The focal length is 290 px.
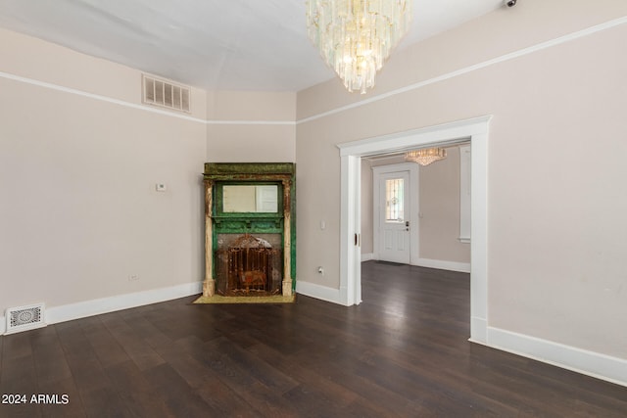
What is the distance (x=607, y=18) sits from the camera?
2279mm

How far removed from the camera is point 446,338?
2.99 metres

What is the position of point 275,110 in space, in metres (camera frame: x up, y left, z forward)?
(1.62, 0.62, 4.73)

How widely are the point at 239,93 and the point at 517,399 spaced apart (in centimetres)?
494

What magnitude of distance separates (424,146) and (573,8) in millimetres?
1599

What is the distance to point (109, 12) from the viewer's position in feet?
9.27

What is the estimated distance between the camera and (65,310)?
3439 mm

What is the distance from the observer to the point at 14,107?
3.14 metres

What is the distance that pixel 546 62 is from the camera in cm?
254

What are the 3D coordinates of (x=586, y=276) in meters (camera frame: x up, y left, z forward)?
(-0.56, -2.24, 2.37)

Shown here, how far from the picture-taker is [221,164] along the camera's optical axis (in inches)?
171

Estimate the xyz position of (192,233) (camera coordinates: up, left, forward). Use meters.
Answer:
(-0.39, 1.91, 4.55)

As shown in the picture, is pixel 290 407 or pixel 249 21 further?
pixel 249 21

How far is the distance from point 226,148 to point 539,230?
418 centimetres

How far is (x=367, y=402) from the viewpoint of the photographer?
6.52 ft

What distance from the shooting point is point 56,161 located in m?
3.39

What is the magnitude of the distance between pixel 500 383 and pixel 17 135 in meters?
5.22

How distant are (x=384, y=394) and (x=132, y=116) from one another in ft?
14.4

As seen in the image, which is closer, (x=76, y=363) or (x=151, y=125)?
(x=76, y=363)

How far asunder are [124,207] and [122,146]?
82 centimetres

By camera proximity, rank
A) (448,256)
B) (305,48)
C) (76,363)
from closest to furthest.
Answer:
(76,363) < (305,48) < (448,256)

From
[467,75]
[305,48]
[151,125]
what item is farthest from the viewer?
[151,125]

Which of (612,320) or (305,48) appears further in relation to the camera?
(305,48)
